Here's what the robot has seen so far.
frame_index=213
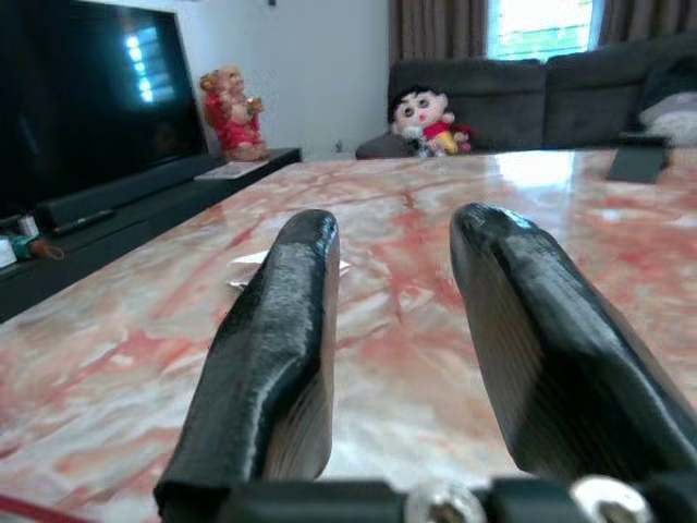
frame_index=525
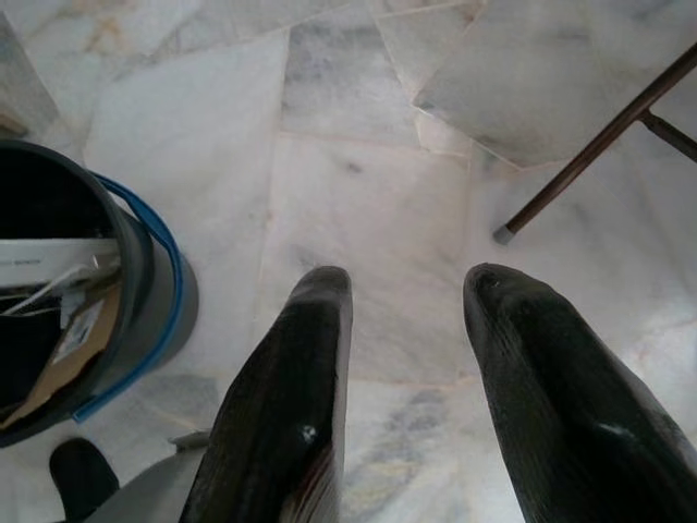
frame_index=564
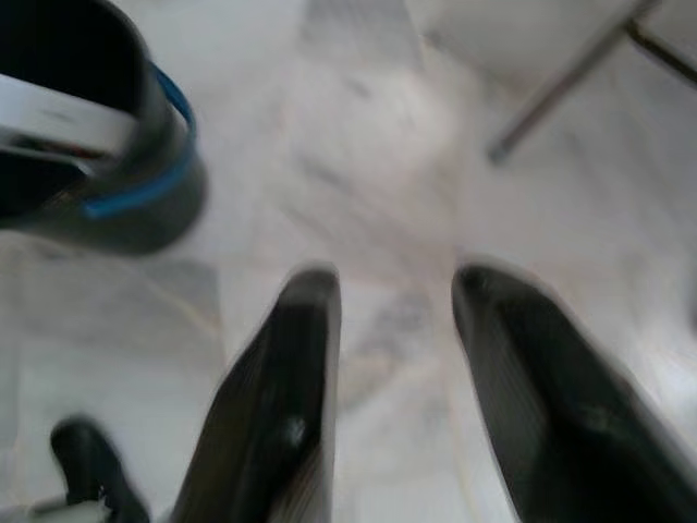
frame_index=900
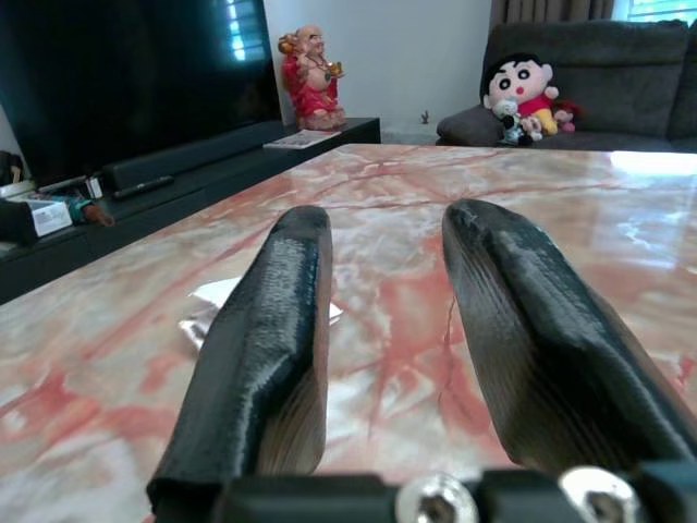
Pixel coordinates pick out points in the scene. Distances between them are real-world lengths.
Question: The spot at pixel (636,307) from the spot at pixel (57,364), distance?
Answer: approximately 44 cm

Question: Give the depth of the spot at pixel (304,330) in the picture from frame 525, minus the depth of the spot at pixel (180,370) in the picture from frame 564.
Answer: -60 cm

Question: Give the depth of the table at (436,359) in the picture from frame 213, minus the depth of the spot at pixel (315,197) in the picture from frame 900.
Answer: -31 cm

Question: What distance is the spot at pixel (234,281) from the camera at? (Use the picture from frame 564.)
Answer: approximately 68 cm

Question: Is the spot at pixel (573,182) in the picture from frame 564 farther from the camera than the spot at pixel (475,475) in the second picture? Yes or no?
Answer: yes

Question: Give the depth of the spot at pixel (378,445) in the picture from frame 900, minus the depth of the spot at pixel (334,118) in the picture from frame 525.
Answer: -47 cm

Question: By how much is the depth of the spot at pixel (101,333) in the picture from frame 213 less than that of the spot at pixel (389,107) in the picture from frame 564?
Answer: 35 cm

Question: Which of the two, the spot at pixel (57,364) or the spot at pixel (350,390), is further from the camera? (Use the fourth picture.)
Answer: the spot at pixel (57,364)

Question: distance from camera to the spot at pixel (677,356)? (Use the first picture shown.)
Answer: approximately 29 cm

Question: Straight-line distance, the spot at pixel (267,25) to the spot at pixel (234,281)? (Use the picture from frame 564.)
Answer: approximately 46 cm

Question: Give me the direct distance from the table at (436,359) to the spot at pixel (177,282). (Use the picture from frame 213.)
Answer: approximately 31 cm

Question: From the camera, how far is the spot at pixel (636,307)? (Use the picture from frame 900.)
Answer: approximately 33 cm

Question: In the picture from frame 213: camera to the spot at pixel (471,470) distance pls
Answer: approximately 23 cm

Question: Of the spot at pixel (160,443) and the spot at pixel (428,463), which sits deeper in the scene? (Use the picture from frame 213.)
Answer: the spot at pixel (160,443)

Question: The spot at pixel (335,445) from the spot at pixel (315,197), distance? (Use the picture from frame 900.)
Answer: approximately 43 cm

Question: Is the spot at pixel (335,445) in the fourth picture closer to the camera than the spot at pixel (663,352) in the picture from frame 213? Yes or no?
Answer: yes

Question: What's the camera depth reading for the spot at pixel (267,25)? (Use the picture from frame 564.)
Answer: approximately 79 cm

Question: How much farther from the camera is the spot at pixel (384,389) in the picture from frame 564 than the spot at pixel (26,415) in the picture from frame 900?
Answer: 37 cm

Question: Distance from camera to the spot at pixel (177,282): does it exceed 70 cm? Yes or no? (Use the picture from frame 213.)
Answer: no

